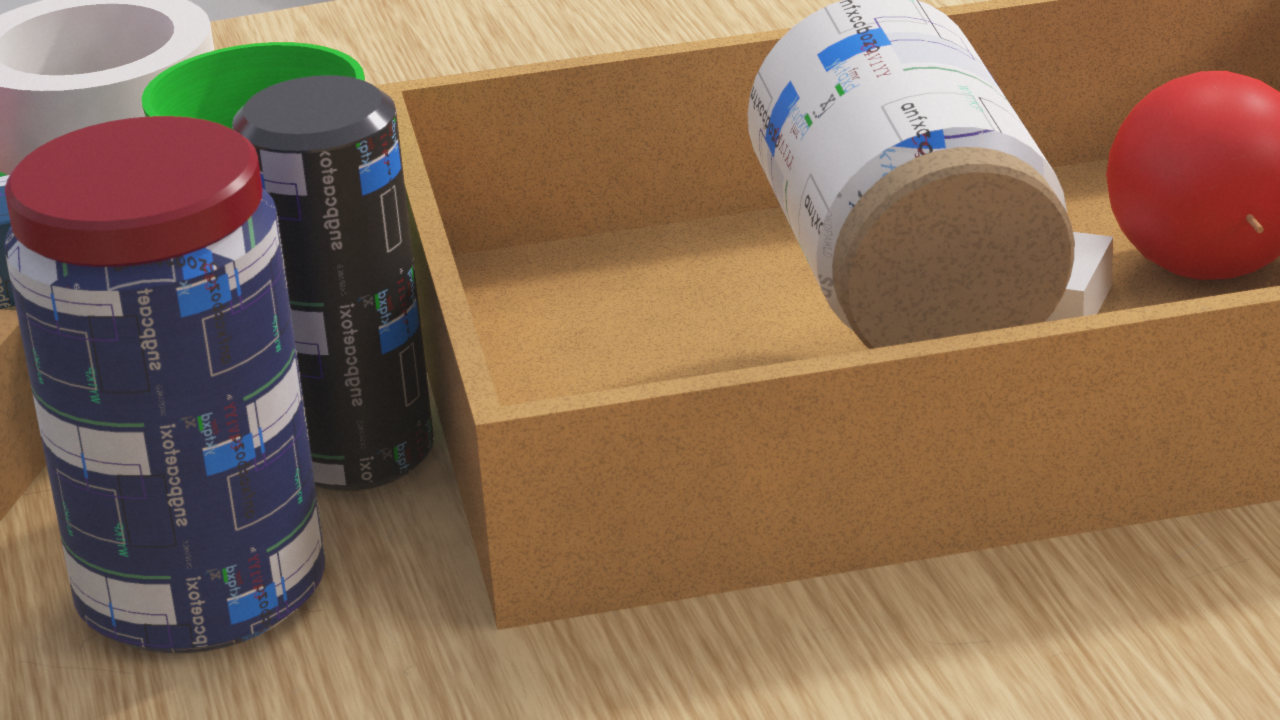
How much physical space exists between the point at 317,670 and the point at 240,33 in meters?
0.517

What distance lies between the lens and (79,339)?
825 mm

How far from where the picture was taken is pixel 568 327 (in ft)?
3.431

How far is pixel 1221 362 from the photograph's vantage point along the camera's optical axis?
2.921 feet

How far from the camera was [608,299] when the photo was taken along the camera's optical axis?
41.83 inches

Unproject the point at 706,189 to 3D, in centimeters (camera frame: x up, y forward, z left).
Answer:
(6.7, 111.0, -2.6)

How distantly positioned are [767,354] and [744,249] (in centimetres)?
8.3

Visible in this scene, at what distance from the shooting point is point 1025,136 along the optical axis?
915 millimetres

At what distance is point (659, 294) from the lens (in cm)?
106.4

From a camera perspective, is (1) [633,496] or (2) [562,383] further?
(2) [562,383]

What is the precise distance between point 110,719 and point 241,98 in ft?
0.906

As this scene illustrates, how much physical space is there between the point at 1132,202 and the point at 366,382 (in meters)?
0.287

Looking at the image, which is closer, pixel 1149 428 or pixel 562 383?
pixel 1149 428

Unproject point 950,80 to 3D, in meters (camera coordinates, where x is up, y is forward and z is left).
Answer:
(0.092, 0.926, -0.102)

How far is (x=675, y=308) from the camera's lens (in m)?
1.053

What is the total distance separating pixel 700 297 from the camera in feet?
3.476

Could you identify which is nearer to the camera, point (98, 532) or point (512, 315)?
point (98, 532)
